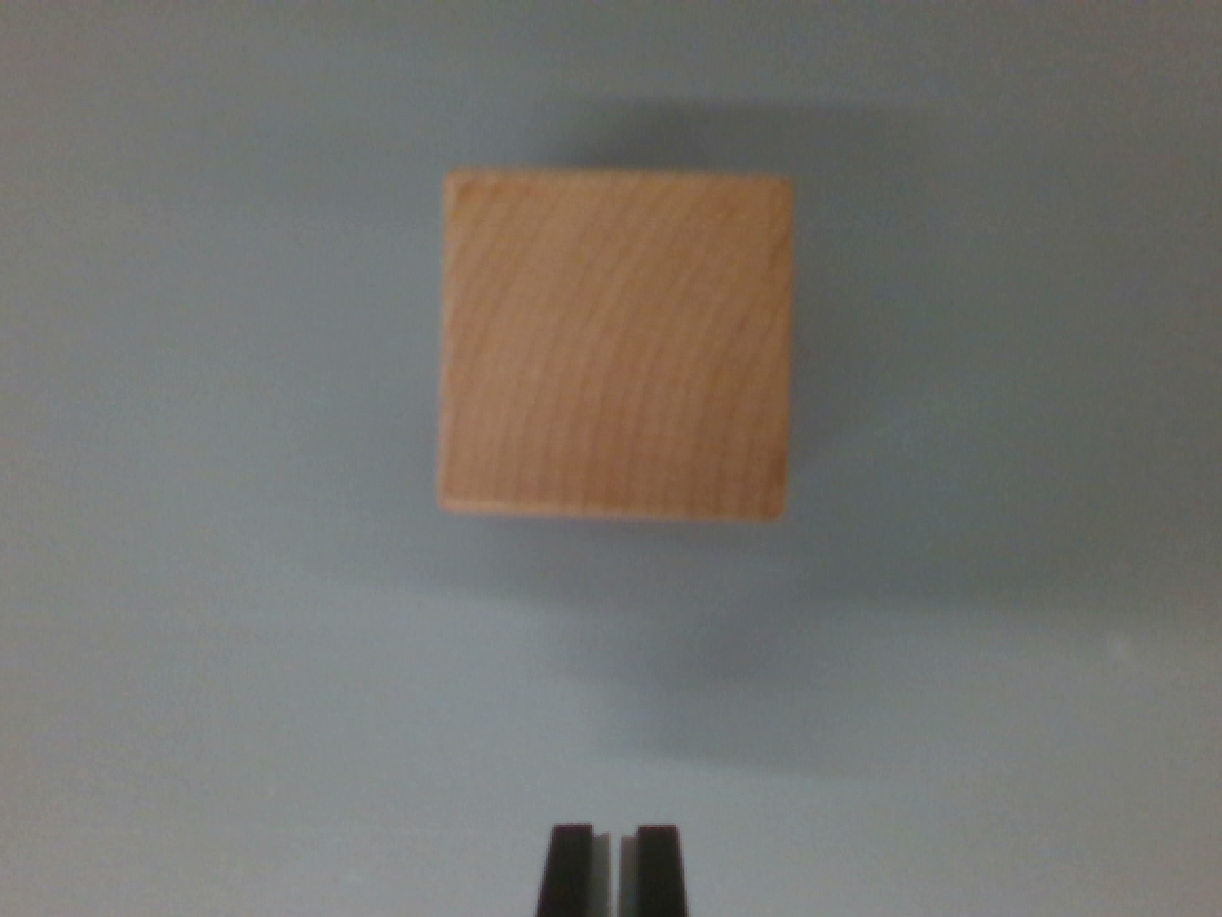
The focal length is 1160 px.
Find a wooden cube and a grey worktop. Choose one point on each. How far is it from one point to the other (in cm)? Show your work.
Wooden cube: pixel (615, 344), depth ~ 14.7 cm
Grey worktop: pixel (210, 631), depth ~ 19.0 cm
Offset in the image plane ~ 7.8 cm
Depth offset = 19.0 - 14.7 = 4.3 cm
Straight-line distance = sqrt(offset in the image plane**2 + depth offset**2) = sqrt(7.8**2 + 4.3**2) = 8.9 cm
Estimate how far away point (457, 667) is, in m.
0.190
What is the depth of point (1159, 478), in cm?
18.9
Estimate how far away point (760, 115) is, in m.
0.188
